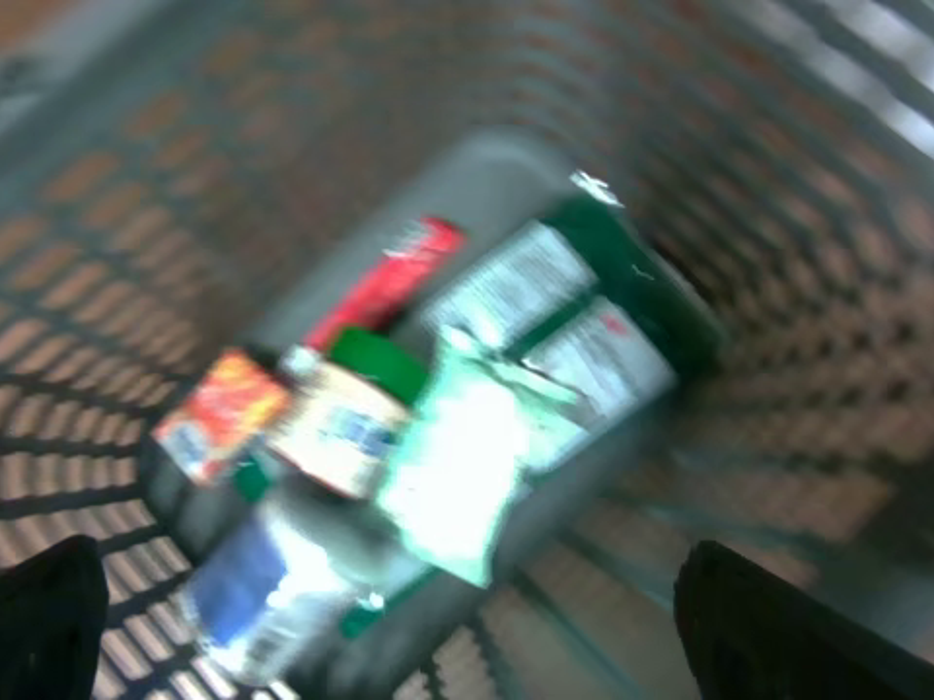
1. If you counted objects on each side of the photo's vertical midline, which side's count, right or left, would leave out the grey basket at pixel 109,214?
right
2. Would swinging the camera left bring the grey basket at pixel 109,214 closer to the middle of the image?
yes
